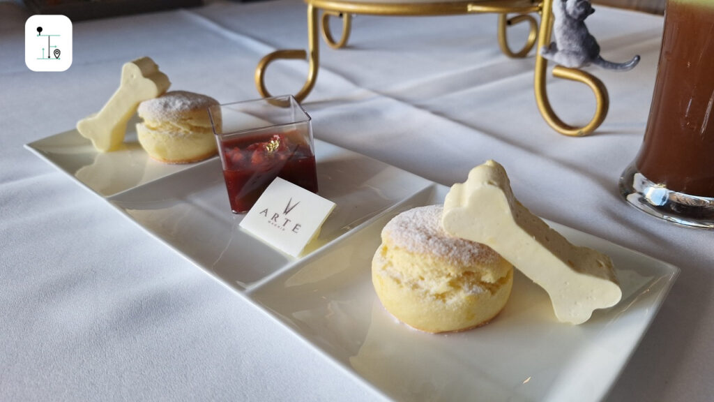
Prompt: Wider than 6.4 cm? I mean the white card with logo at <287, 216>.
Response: Nope

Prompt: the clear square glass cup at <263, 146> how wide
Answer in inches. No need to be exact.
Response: 2 in

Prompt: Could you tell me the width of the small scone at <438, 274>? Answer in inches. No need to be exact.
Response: 2 in

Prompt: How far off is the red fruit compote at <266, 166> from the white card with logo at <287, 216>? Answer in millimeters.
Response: 35 mm

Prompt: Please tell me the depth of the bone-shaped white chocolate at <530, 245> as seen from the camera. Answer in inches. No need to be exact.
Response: 10 in

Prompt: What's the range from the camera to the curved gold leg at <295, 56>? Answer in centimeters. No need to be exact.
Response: 51 cm

